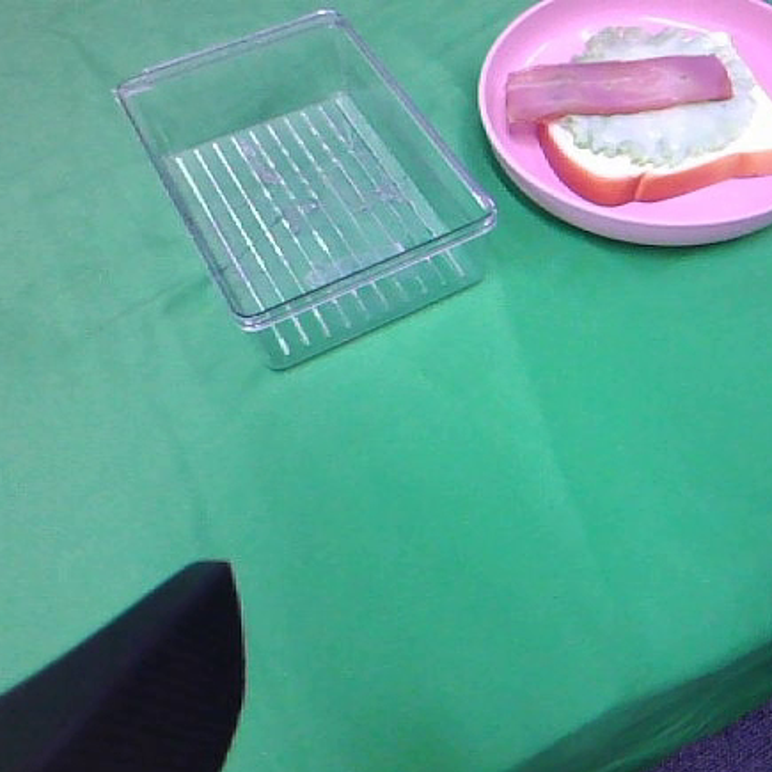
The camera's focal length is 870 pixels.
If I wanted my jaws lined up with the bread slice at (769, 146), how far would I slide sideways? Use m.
Looks like 0.150 meters right.
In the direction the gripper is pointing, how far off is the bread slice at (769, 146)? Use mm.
397 millimeters.
